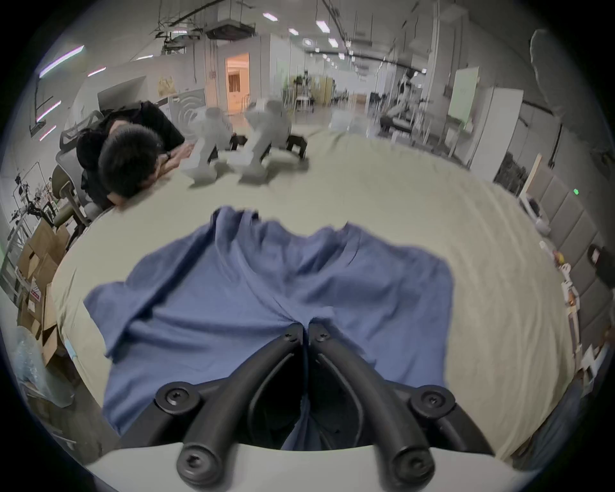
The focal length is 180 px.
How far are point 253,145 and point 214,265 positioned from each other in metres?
0.28

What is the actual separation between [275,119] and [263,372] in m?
0.43

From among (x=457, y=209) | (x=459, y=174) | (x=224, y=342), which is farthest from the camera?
(x=459, y=174)

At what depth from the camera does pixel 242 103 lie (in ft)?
15.92

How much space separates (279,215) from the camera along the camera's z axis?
29.9 cm

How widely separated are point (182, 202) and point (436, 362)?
498 millimetres

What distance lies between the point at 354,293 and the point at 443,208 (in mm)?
360

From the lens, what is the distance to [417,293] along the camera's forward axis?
19.3 centimetres

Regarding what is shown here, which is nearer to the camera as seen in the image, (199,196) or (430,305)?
(430,305)

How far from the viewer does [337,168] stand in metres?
0.43

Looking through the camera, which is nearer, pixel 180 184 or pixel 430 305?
pixel 430 305

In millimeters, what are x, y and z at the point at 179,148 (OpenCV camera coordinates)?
(-497, -385, 525)

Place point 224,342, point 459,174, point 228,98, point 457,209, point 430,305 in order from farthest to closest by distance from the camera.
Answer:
point 228,98, point 459,174, point 457,209, point 430,305, point 224,342

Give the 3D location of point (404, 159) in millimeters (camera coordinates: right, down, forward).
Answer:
(363, -328, 567)

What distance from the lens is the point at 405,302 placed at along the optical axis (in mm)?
187

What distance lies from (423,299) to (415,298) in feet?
0.04

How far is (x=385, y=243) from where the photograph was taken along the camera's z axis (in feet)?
0.80

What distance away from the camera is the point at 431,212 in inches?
13.24

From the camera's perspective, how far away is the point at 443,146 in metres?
3.15

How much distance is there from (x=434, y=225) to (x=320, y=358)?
1.160 ft

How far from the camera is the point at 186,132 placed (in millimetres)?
1551

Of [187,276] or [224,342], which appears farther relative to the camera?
[187,276]

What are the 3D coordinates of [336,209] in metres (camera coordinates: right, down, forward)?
(0.052, -0.068, 0.317)
